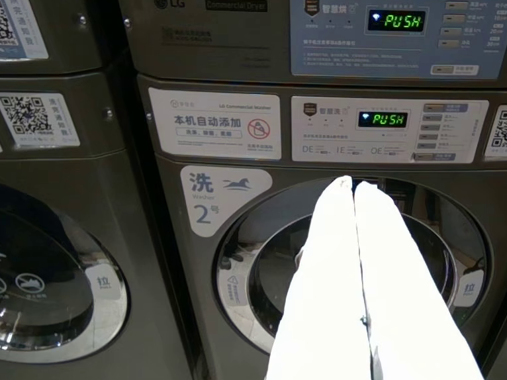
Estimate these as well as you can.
Roughly where is the QR sticker relative to the camera, in centimetres? Use x right, y down, z forward for the axes and give x, y, z. Answer: [-40.8, -16.4, 63.7]
I need the 3D location of the blue label in the camera's coordinate frame (x right, y down, z forward). What is it in centimetres? Answer: [6.3, -23.9, 55.1]
